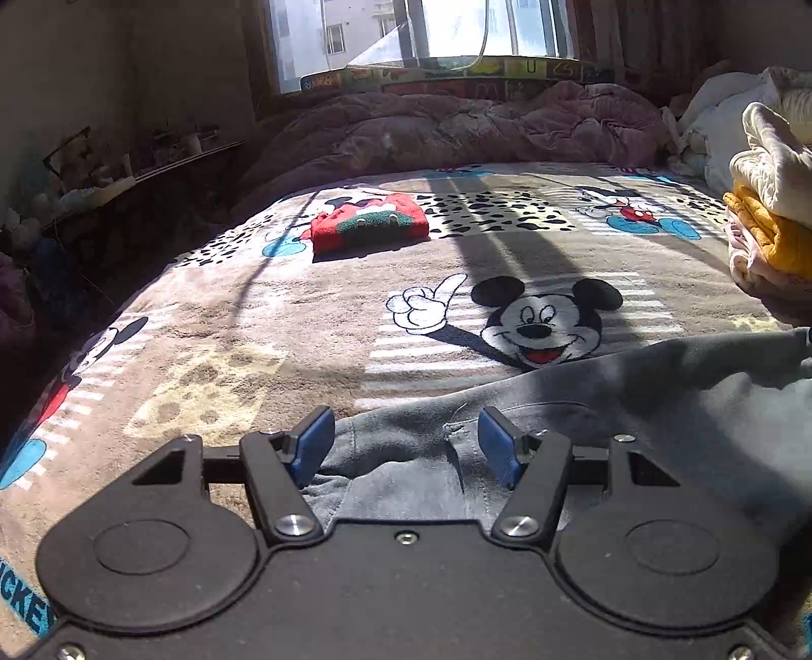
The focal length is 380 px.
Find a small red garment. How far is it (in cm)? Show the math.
Position in the image: (390, 219)
Endpoints: (310, 231), (423, 213)
Apparent span = √((423 - 310)² + (231 - 213)²) = 114 px
Real span ≈ 18.6 cm
Distance = focal length × real span / apparent span = 380 × 18.6 / 114 = 62.0 cm
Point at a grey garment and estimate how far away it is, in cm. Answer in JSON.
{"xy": [723, 406], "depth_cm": 19.8}
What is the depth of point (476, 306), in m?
0.39
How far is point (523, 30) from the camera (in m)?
1.21
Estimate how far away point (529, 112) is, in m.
1.25
